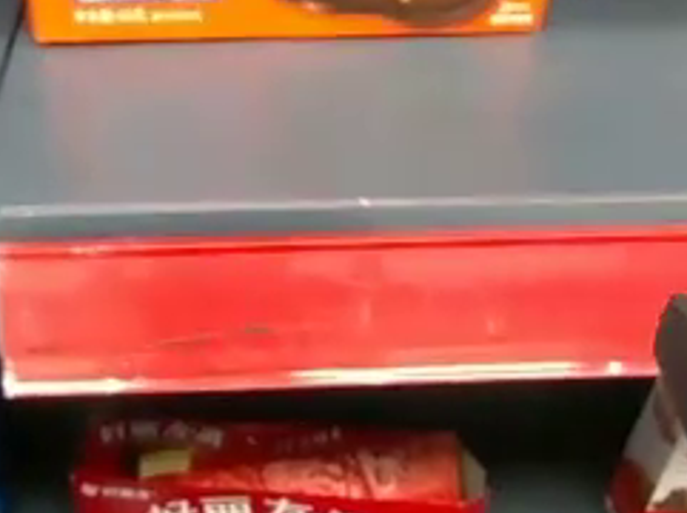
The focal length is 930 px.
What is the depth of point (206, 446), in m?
0.516
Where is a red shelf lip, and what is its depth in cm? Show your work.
Pixel: (317, 312)
Endpoints: (574, 228), (579, 373)
Size in pixels = √((579 − 574)² + (373 − 228)²) = 145 px
Actual size ≈ 3.5 cm
Distance from the camera = focal length × actual size / size in pixels = 930 × 3.5 / 145 = 22.4 cm
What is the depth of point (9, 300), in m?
0.212
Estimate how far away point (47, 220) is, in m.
0.211
